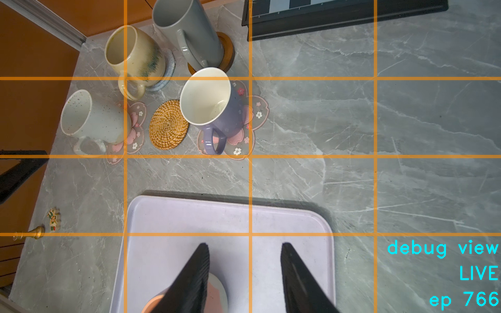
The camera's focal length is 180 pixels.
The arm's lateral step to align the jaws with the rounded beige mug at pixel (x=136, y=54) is 21.2cm left.
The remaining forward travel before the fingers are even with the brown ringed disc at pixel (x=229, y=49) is 35.4cm.
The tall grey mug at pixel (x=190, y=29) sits 27.9cm from the camera.
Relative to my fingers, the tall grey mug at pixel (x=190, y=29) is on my left.
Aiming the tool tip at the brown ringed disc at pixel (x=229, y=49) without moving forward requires 3.7cm left and 10.5cm up.
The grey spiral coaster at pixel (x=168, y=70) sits 43.7cm from the gripper's fingertips.
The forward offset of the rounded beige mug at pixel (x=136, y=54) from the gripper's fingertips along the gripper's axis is 31.4cm.
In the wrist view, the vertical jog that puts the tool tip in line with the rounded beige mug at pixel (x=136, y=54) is 9.5cm up.
